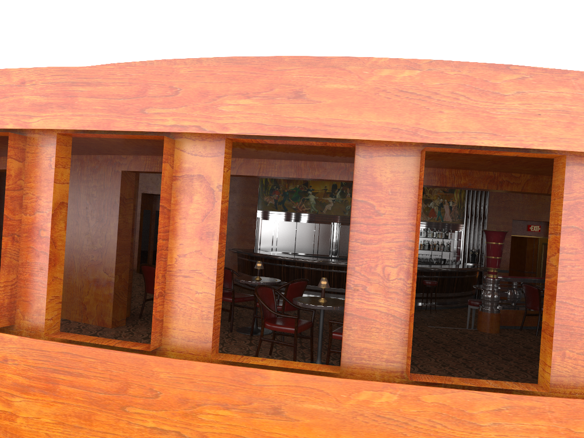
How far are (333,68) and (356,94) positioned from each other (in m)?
0.21

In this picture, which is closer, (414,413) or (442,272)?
(414,413)

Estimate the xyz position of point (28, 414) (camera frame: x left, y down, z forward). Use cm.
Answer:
(184, 132, 353)

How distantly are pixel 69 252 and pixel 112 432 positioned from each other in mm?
4128

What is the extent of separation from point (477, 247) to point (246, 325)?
10.1m

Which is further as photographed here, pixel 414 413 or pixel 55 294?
pixel 55 294

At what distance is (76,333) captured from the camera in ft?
20.3

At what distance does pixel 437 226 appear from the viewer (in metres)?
15.3

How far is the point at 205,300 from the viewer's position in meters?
3.47

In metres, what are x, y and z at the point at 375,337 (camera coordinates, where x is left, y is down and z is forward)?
(-0.54, 0.73, 3.29)

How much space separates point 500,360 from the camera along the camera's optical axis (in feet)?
20.6

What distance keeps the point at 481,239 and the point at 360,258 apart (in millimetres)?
12896

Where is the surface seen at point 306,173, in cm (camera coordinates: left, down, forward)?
(-17, -61, 584)

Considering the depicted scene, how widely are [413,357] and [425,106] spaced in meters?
3.89

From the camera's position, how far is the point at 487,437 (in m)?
3.02

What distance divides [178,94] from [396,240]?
1.70 metres

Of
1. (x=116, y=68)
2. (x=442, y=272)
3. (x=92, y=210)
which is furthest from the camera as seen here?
(x=442, y=272)

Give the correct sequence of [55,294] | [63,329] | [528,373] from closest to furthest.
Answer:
1. [55,294]
2. [528,373]
3. [63,329]

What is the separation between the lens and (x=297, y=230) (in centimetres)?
1540

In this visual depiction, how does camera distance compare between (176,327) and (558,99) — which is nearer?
(558,99)

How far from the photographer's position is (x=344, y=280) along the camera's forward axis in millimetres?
12409

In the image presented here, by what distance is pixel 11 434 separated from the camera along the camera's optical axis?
11.7ft

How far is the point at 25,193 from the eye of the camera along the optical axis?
3.84m
